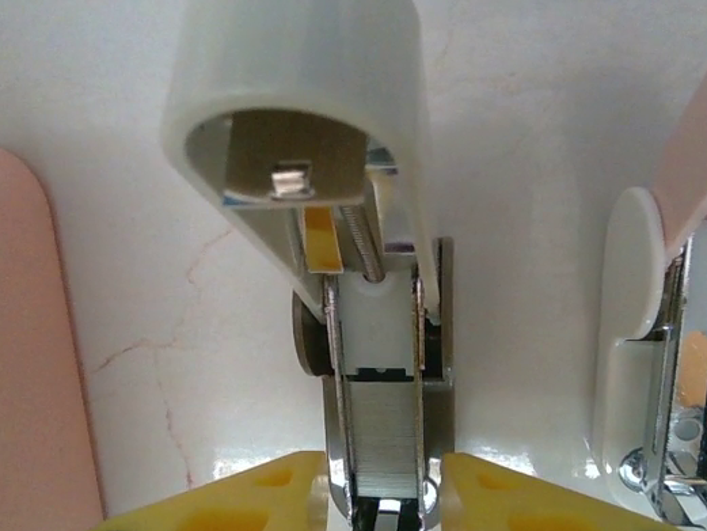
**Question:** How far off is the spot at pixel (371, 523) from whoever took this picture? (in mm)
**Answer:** 102 millimeters.

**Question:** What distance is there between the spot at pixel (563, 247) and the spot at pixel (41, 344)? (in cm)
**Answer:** 10.9 centimeters.

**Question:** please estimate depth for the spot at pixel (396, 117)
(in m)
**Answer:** 0.043 meters.

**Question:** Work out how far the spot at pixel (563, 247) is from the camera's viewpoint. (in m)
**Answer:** 0.103 meters.

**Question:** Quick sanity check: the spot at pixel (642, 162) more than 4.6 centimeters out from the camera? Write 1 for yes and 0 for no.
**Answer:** 1

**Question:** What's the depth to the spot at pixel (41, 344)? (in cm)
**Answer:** 11.3 centimeters.

